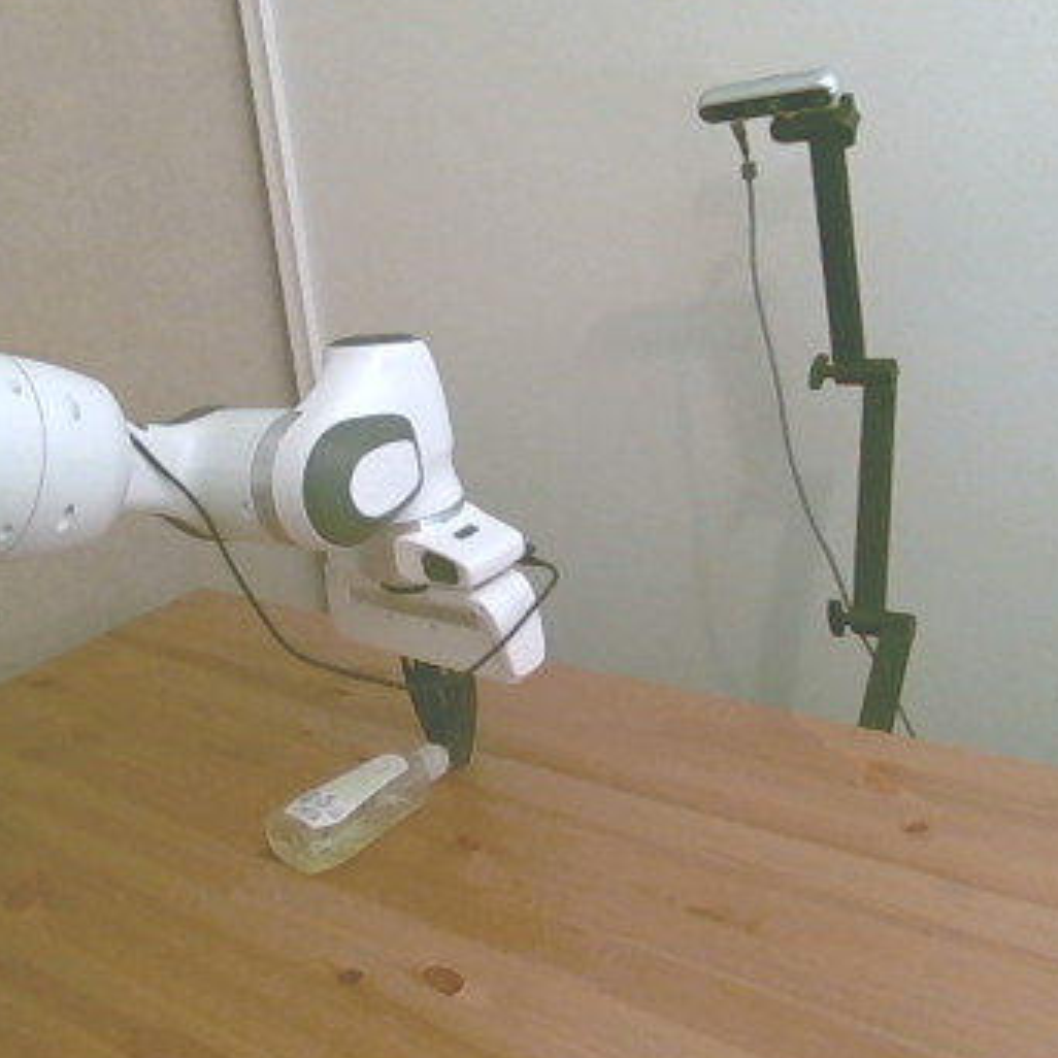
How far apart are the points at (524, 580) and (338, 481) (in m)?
0.17
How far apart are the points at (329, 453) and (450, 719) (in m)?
0.28
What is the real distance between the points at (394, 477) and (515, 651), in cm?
15.5
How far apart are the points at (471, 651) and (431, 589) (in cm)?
5.5
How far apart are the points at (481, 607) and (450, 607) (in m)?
0.04
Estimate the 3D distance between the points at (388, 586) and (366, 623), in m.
0.07
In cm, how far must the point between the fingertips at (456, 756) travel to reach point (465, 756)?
1.8
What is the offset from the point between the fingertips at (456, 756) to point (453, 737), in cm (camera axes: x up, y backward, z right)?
2.0, 2.3, -0.4
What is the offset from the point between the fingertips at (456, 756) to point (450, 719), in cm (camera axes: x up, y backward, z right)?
3.5, 2.8, -0.6
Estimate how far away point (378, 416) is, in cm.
82.2
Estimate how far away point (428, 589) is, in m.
0.89
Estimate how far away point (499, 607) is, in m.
0.85
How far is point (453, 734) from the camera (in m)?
0.95
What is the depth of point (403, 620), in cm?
93.7
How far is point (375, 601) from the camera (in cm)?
95.9
